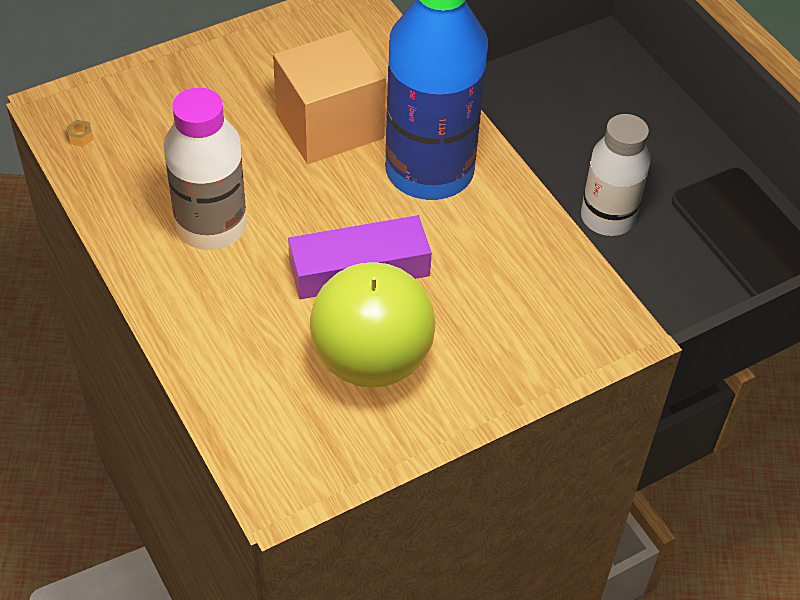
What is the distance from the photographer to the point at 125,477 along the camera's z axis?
1.238m

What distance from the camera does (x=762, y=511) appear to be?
1.361 m

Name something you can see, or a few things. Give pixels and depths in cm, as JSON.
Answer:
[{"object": "bottle", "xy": [205, 172], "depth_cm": 86.5}, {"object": "nut", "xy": [78, 128], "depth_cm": 98.1}]

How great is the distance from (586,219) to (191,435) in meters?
0.394

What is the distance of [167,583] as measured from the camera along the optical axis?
1266mm

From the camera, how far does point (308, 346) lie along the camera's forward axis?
2.883ft

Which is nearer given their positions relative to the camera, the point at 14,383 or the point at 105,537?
the point at 105,537

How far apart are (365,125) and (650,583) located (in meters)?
0.540

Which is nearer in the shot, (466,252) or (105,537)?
(466,252)

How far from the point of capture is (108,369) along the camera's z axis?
1057mm

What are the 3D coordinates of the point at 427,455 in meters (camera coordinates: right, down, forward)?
(0.016, 0.091, 0.833)

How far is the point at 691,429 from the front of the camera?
1.053 metres

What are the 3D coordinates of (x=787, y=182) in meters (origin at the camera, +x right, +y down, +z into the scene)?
(0.303, -0.092, 1.110)

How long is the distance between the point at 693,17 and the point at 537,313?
36.5 centimetres

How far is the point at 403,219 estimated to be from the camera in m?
0.912

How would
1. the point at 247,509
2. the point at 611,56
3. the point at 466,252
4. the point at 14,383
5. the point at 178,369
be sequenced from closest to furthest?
the point at 247,509 → the point at 178,369 → the point at 466,252 → the point at 611,56 → the point at 14,383

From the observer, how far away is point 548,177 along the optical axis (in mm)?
1124

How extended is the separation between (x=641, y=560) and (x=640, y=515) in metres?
0.039
